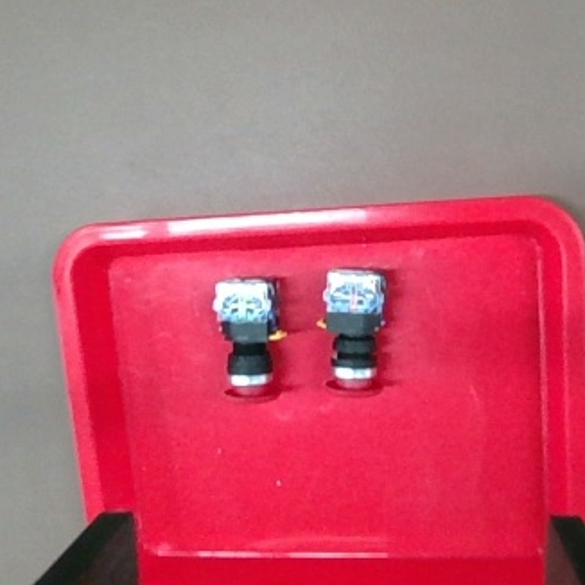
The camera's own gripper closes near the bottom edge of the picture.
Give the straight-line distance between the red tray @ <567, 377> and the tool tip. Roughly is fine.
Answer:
The gap is 11 in.
